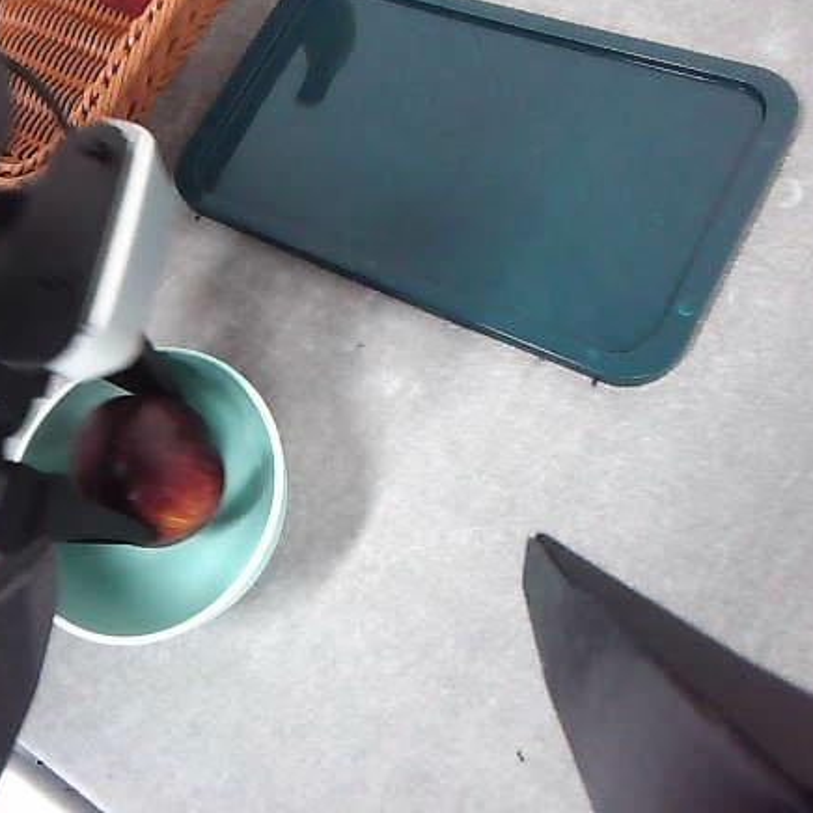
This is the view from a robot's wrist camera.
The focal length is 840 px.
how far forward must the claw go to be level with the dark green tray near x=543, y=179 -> 29.3 centimeters
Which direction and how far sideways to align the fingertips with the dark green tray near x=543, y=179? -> Right: 11.8 centimeters
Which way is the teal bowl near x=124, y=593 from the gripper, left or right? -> Left
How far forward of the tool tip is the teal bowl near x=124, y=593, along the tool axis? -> 17.9 centimeters
